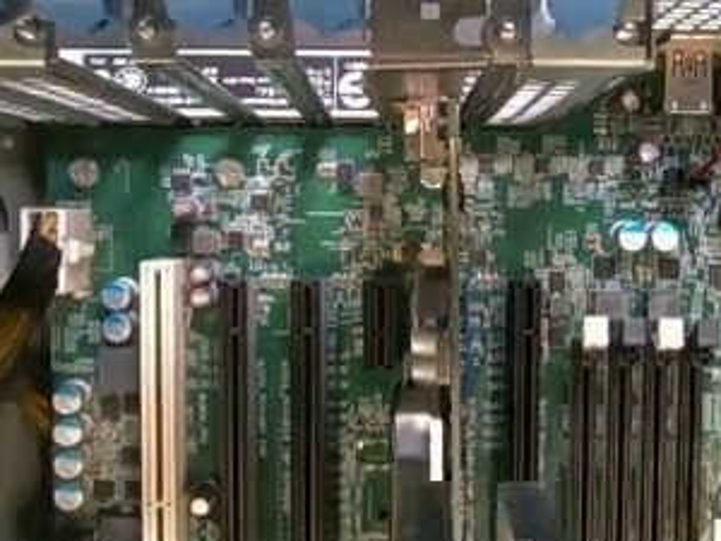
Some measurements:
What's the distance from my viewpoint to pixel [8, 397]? About 26.1 cm.
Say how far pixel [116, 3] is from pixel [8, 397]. About 14.4 cm.
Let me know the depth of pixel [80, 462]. About 27.2 cm.
